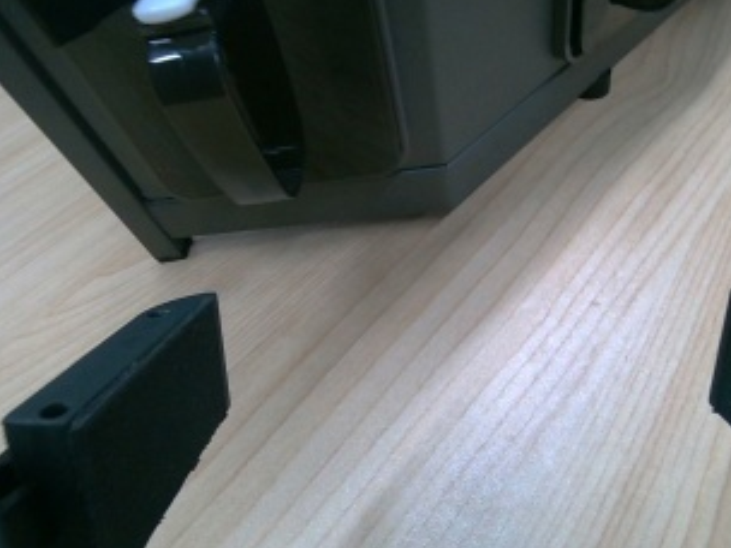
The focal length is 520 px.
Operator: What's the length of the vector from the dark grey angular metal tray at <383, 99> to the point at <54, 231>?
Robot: 14.3 cm.
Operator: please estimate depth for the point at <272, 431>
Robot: 12.7 cm.
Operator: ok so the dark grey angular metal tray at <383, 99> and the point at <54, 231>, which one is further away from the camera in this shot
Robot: The point at <54, 231>.
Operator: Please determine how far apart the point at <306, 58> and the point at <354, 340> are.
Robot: 6.9 cm.
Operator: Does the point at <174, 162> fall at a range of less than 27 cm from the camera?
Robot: Yes.
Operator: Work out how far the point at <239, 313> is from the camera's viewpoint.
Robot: 15.3 cm.
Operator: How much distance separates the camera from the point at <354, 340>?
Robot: 13.8 cm.
